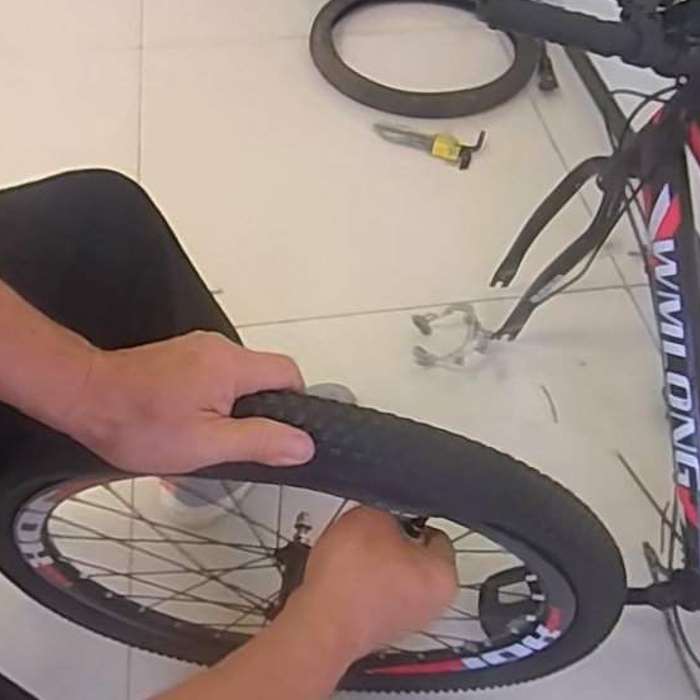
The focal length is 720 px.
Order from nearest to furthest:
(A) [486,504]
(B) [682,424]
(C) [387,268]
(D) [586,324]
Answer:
(A) [486,504] → (B) [682,424] → (D) [586,324] → (C) [387,268]

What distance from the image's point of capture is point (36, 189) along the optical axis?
0.539 metres

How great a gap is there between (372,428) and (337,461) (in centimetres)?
2.8

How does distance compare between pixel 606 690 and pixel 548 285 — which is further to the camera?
pixel 548 285

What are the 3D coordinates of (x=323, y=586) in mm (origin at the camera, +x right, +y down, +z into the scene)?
(-14, 124, 375)

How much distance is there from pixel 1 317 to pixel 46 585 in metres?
0.406

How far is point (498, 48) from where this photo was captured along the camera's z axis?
5.132 feet

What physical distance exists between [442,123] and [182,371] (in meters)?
1.118

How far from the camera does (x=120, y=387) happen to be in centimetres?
38.1

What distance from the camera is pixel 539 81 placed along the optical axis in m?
1.476

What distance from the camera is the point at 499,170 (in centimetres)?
131.3

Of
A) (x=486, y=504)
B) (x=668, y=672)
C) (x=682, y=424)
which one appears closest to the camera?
(x=486, y=504)

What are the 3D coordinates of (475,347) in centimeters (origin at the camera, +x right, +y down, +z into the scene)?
(17.6, -0.4, 100.4)

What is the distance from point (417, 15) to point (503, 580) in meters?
1.334

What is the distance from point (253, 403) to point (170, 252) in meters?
0.256

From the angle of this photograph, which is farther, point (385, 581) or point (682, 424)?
point (682, 424)

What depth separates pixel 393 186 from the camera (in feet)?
4.700

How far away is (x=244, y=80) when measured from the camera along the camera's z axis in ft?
5.399

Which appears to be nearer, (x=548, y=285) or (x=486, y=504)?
(x=486, y=504)

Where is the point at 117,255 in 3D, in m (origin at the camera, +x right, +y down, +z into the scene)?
(-0.193, -0.079, 0.591)

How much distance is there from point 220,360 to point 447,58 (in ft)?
4.503

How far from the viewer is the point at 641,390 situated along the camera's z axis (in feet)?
3.346

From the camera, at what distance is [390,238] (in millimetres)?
1465
